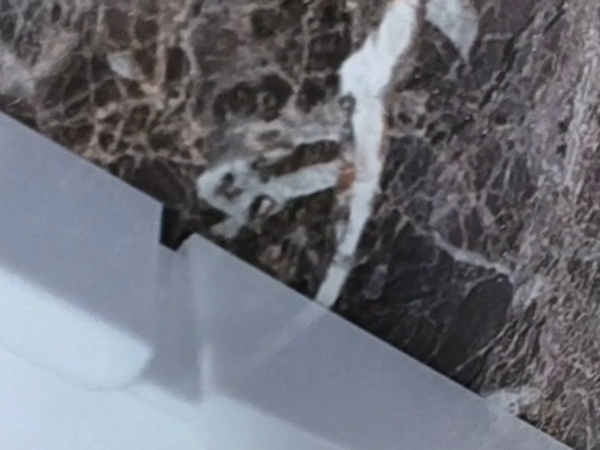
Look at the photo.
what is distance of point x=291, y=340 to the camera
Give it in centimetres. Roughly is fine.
About 6 centimetres.
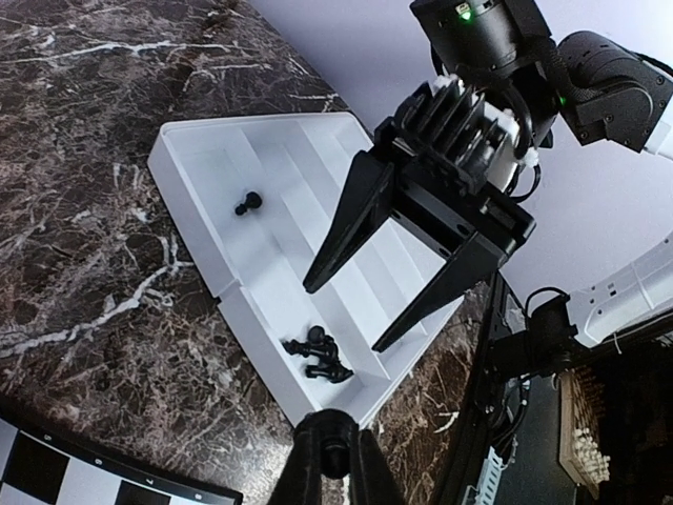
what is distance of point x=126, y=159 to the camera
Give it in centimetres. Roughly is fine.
About 26 centimetres.
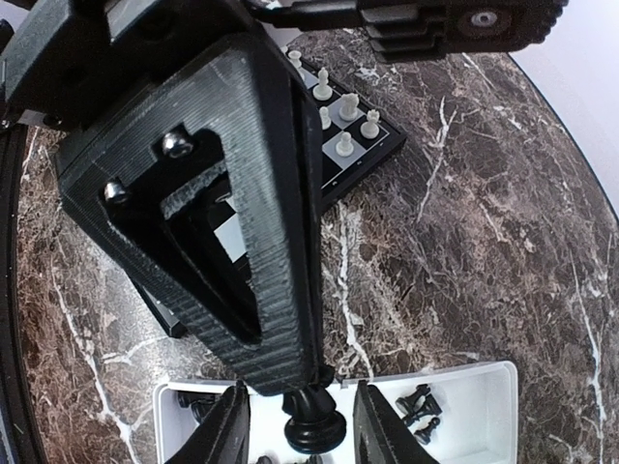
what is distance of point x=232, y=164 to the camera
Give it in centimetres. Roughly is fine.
About 6 centimetres.
